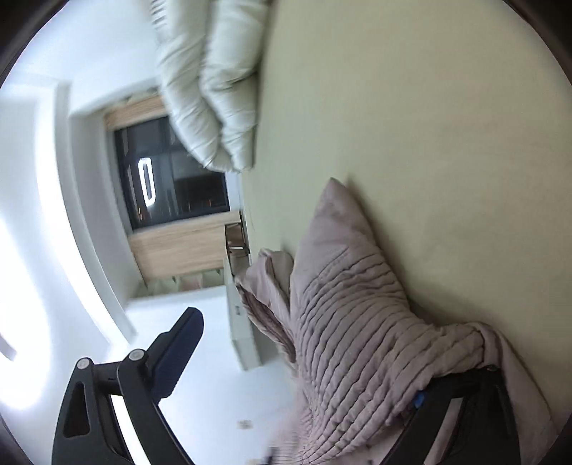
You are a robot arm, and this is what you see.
Q: Compared with the point at column 391, row 127, is the point at column 218, row 306 closer to the camera? Answer in JSON.
A: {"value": false}
Q: Given 5 m, is the point at column 188, row 283 nearer the camera than that? Answer in JSON.
A: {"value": true}
Q: What distance is there between the point at column 116, row 150 and the point at column 270, row 143, in m? Answer in JSON.
A: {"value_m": 3.0}
Q: Need the closer of the point at column 270, row 143 and the point at column 233, row 192 to the camera. Answer in JSON.
A: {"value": "point at column 270, row 143"}
